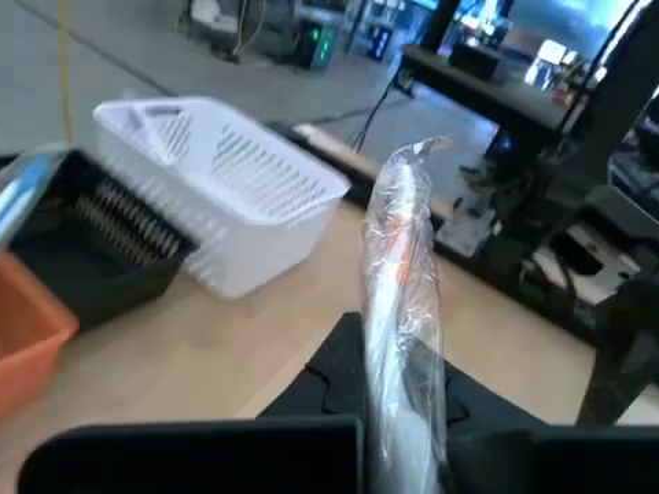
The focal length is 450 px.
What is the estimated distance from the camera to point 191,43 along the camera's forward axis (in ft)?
13.22

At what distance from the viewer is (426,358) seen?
7.8 cm

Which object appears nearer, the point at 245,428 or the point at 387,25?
the point at 245,428

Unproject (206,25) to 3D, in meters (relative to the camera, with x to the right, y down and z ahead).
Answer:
(-1.155, -2.081, 4.156)

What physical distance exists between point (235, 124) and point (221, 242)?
0.19 metres

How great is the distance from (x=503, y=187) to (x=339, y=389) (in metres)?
0.52

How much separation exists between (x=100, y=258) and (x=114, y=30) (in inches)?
156.67

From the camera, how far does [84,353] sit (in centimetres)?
27.8

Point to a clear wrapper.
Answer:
(401, 261)

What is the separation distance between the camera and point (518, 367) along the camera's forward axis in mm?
429

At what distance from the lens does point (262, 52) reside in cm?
449.9

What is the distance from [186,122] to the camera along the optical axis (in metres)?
0.45

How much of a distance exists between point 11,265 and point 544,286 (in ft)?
1.75

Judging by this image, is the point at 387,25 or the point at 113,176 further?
the point at 387,25

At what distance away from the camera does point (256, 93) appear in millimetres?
3510

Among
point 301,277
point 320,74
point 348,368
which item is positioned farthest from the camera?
point 320,74

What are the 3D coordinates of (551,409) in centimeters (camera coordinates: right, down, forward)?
(19.8, 14.6, 39.5)

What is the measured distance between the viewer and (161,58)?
341.8 centimetres
